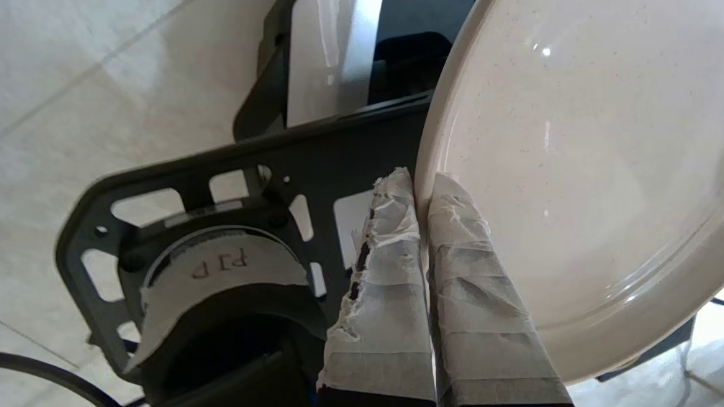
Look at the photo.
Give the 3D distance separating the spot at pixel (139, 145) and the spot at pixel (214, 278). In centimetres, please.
Roughly 55.1 centimeters.
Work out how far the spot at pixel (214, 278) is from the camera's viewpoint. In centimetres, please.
Maybe 20.1 centimeters.
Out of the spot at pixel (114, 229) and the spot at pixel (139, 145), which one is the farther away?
The spot at pixel (139, 145) is the more distant one.
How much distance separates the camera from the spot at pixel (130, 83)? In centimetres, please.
I'd say 64.1 centimeters.
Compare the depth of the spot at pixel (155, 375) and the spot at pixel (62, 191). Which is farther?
The spot at pixel (62, 191), it's more distant.
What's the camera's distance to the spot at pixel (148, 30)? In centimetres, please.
Depth: 62.2 centimeters.
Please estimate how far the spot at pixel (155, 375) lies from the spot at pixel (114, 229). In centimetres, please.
~9.5 centimeters
